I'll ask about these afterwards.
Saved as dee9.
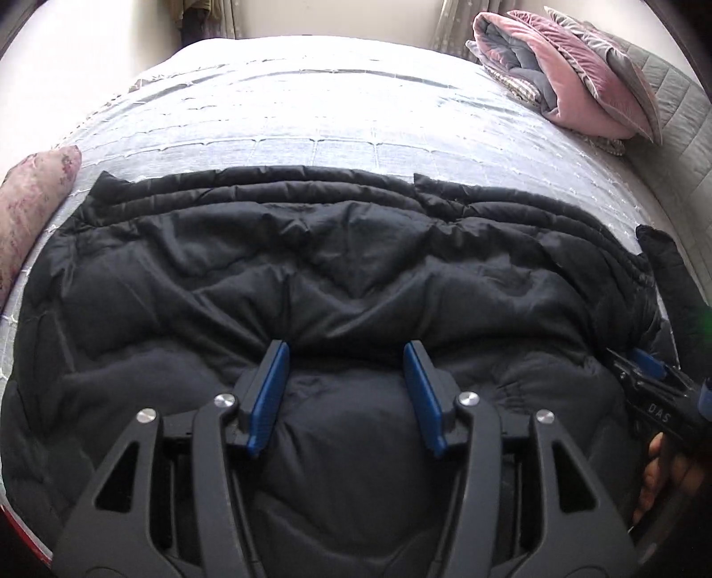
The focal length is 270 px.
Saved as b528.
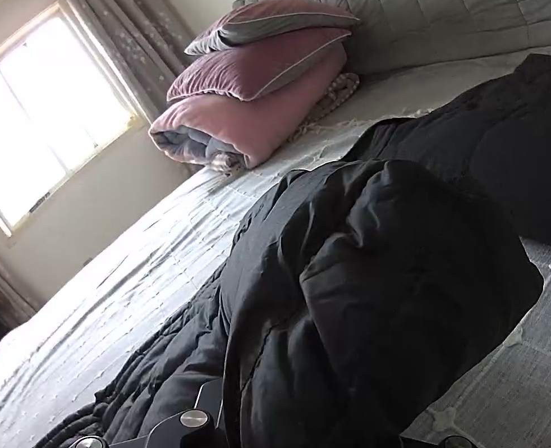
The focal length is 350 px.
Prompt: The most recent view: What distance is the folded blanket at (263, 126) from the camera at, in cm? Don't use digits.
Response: ninety-seven centimetres

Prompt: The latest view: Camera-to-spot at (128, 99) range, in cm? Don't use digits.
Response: two hundred thirty-seven centimetres

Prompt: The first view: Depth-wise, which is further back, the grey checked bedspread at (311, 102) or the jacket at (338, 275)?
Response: the grey checked bedspread

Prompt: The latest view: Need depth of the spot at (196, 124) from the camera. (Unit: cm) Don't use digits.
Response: one hundred four centimetres

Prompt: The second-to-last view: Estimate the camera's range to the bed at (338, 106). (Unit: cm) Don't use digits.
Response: thirty-seven centimetres

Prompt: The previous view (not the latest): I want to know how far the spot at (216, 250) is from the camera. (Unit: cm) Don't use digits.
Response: fourteen centimetres

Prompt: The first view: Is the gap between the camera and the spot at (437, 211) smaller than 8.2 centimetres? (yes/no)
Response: no

